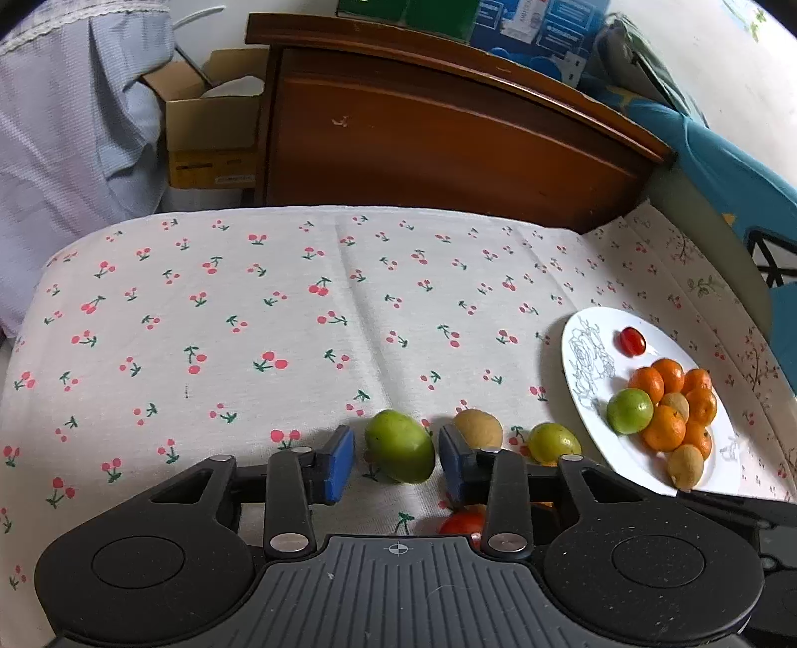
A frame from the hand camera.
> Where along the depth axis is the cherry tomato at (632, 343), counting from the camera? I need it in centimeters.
26.4cm.
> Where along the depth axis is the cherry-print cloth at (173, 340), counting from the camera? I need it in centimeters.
17.7cm.
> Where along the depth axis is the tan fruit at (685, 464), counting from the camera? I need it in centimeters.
17.6cm.
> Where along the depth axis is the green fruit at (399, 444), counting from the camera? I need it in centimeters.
14.0cm.
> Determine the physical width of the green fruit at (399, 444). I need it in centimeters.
3.3cm.
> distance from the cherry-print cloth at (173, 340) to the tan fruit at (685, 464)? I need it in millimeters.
316mm.
